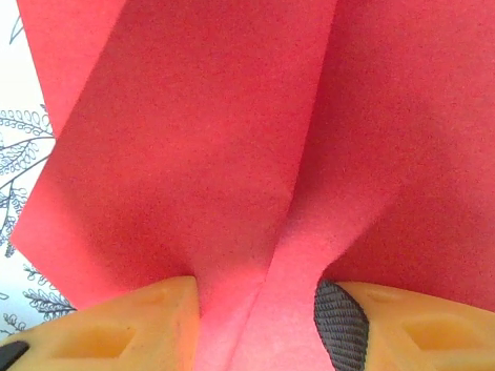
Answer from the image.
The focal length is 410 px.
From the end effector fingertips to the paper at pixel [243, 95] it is 4.7 centimeters.
